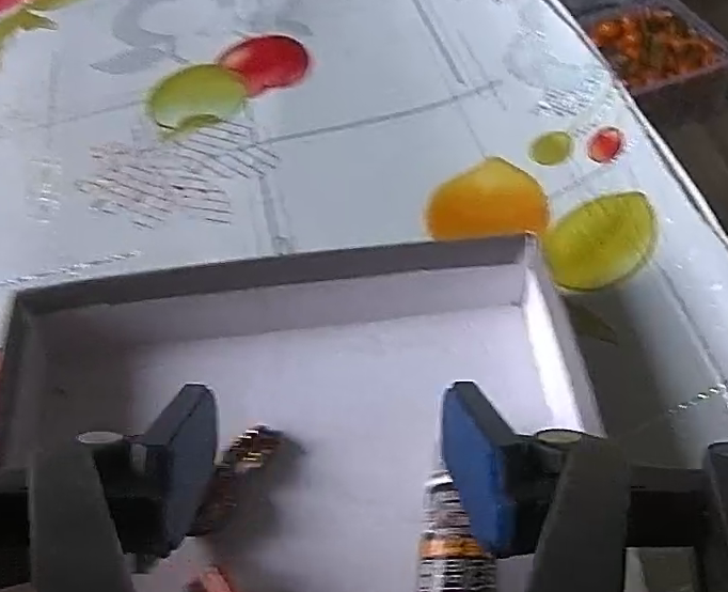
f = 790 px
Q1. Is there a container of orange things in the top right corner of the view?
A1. Yes, a container with orange things in it is partly visible there.

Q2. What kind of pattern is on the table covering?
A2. It has colourful fruit-like shapes and thin grey lines on a pale background.

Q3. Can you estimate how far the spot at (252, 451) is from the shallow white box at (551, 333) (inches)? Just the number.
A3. 4.3

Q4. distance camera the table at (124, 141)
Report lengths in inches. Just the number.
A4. 15.0

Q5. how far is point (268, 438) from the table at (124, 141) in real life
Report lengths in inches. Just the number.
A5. 7.5

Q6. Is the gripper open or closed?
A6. The gripper is open, with its two jaws apart.

